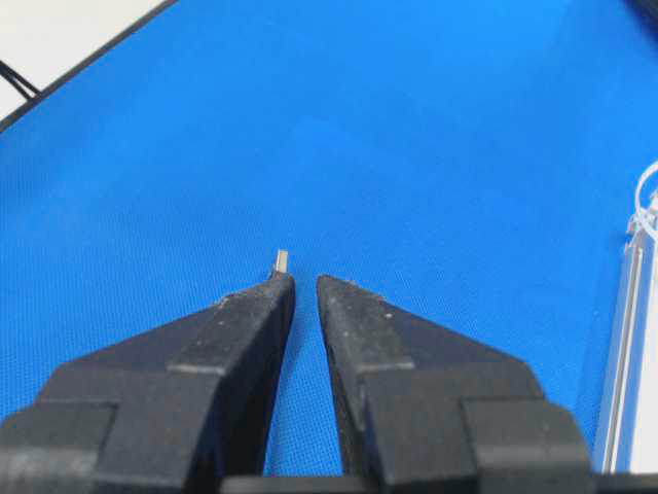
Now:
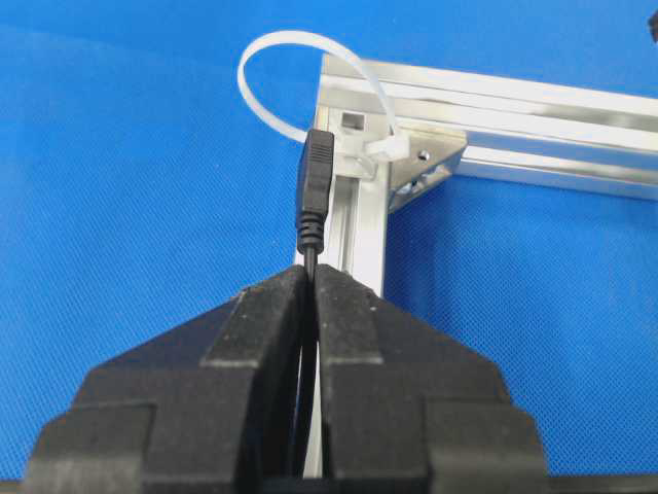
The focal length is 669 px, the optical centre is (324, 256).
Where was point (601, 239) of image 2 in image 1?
out of view
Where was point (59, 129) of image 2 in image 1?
[441, 160]
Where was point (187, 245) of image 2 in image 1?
[535, 277]
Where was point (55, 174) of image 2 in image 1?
[436, 191]
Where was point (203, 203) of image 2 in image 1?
[549, 251]
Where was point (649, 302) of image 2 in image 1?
out of view
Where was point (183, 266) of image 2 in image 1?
[531, 291]
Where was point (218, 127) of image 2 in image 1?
[563, 199]
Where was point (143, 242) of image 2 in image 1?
[501, 263]
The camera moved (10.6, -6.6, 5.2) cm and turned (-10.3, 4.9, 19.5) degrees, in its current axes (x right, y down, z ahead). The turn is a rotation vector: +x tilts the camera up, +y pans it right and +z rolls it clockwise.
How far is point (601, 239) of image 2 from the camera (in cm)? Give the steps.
Same point in image 1: out of view, so can't triangulate
Estimated depth: about 25.5 cm
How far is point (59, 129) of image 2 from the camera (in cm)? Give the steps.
Same point in image 1: (441, 160)
Lens distortion: small
With the camera's turn undone = (441, 160) rotated by (10.3, -4.9, -19.5) degrees = (327, 11)
Disparity in x = 327 - 59 = 268 px
Pixels from centre = 327 - 324 = 3 px
Depth = (focal length * move right - pixels from centre * move ahead) / disparity = (669 * 10.6 - 3 * 5.2) / 268 = (7091.4 - 15.6) / 268 = 7075.8 / 268 = 26.4 cm
